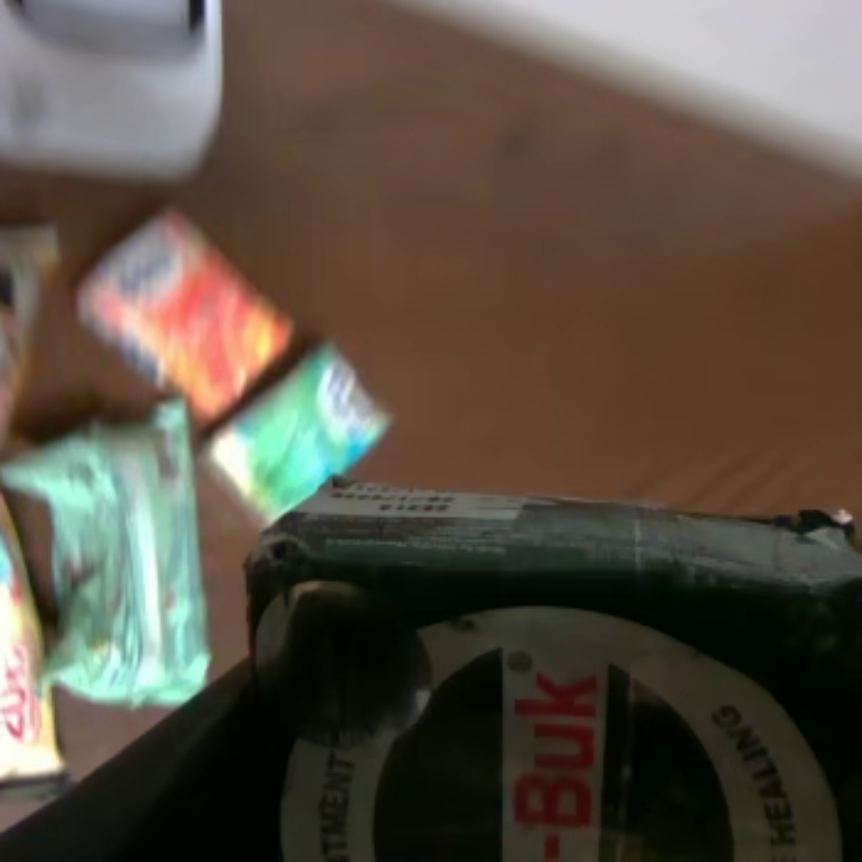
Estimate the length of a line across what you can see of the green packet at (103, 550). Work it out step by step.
Actual size ~ 10.4 cm
Opposite edges: (93, 429), (116, 701)
Apparent size = sqrt((116 - 93)**2 + (701 - 429)**2) = 273 px
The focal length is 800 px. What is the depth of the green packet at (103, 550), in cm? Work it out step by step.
Depth = focal length * actual size / apparent size = 800 * 10.4 / 273 = 30.5 cm
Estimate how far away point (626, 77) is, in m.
0.610
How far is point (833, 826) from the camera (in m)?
0.075
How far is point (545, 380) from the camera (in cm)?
50.4
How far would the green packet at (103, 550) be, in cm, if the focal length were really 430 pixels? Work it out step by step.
Depth = focal length * actual size / apparent size = 430 * 10.4 / 273 = 16.4 cm
